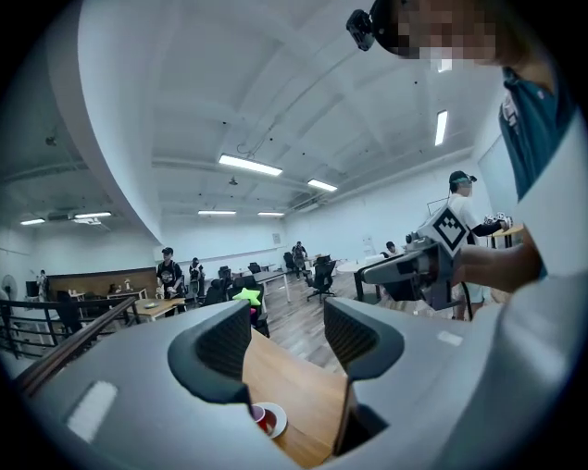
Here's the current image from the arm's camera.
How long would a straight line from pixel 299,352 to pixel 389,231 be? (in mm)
4563 millimeters
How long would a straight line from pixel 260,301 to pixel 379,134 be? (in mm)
4773 millimeters
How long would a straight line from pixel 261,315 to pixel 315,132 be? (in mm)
3733 millimeters
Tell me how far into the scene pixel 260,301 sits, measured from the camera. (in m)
1.752 meters
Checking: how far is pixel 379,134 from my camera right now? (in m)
3.012 meters
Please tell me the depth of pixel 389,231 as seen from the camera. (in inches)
169.2 inches
